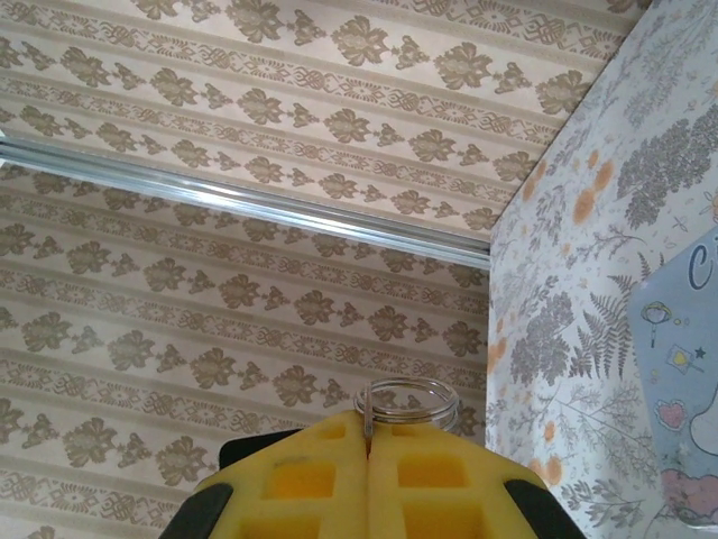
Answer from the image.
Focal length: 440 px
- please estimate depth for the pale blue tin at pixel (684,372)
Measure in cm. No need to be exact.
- It's about 22cm away.
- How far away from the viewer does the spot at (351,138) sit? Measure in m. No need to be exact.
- I'd say 0.70m.
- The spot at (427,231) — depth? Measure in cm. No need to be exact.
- 85cm.
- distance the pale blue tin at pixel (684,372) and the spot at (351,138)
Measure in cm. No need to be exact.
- I get 57cm.
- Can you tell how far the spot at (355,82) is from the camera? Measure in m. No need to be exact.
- I'd say 0.61m.
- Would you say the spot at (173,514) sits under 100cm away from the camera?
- yes
